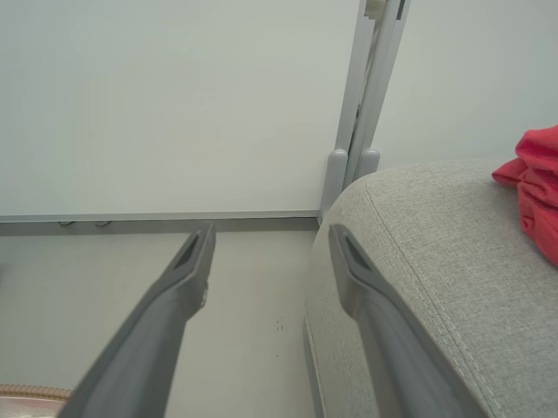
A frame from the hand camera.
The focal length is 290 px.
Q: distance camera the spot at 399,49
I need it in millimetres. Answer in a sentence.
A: The distance between the lens and the spot at 399,49 is 501 millimetres.
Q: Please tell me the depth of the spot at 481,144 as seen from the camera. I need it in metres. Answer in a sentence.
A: The spot at 481,144 sits 0.63 metres from the camera.
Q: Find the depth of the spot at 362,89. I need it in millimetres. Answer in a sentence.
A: The spot at 362,89 is at a depth of 539 millimetres.
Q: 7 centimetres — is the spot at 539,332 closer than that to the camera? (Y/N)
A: N
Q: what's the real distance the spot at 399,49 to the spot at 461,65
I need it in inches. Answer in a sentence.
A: The vector from the spot at 399,49 to the spot at 461,65 has a length of 5 inches.
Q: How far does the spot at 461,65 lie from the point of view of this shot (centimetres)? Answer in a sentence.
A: Measured from the camera, the spot at 461,65 is 53 centimetres away.
